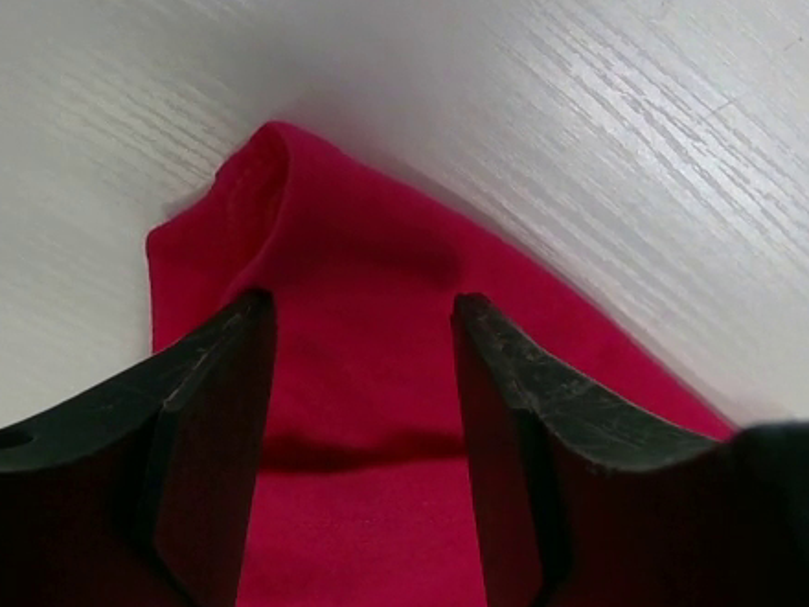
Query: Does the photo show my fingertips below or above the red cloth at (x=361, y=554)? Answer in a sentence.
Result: In the photo, the fingertips are above the red cloth at (x=361, y=554).
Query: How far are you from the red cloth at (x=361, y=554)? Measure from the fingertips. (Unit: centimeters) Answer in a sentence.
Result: The distance separating the red cloth from the fingertips is 8.0 centimetres.
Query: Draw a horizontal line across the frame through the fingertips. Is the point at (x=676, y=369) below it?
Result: Yes.
